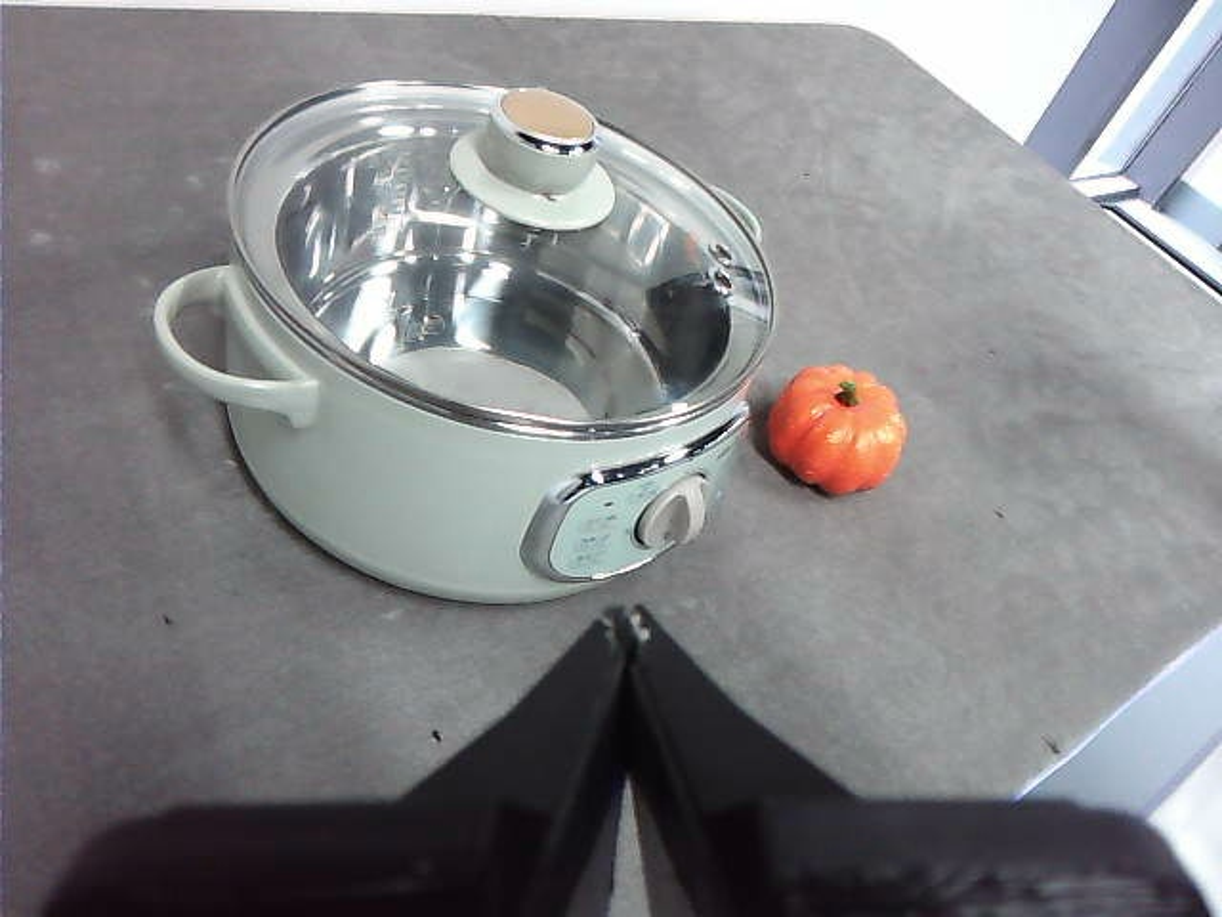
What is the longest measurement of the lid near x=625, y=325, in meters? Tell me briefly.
The span of the lid near x=625, y=325 along its longest direction is 0.243 m.
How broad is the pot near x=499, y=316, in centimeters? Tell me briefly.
Side to side, the width of the pot near x=499, y=316 is about 23.6 cm.
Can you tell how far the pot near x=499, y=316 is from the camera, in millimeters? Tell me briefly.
The distance from the camera to the pot near x=499, y=316 is 515 mm.
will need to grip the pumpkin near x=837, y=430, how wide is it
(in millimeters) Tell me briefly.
The pumpkin near x=837, y=430 is approximately 80 mm in width.
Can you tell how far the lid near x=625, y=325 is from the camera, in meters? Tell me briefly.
The lid near x=625, y=325 appears at a camera distance of 0.499 m.
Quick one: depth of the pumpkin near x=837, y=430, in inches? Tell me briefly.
In camera coordinates, the pumpkin near x=837, y=430 has a depth of 20.0 in.
